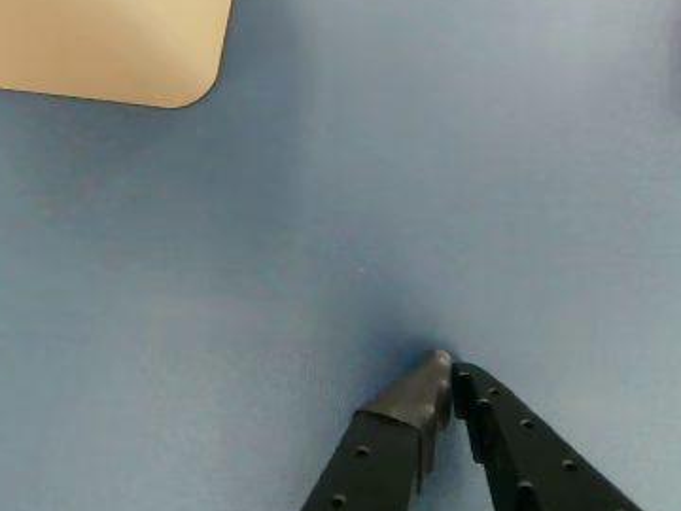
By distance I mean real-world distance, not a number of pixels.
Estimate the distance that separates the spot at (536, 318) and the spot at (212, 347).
57 millimeters

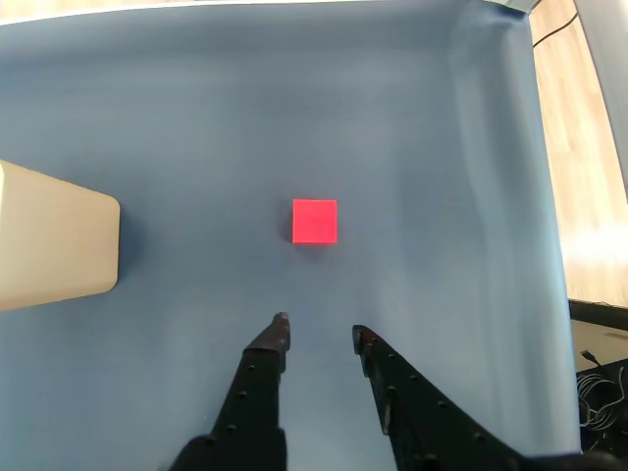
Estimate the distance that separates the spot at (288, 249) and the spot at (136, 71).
114 millimeters

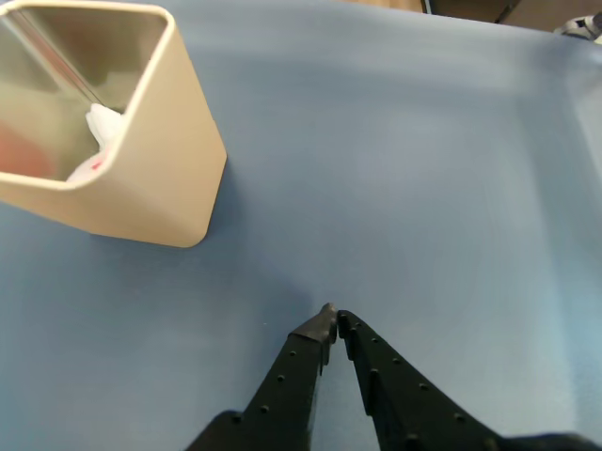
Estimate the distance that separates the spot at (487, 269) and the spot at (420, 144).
67 millimeters

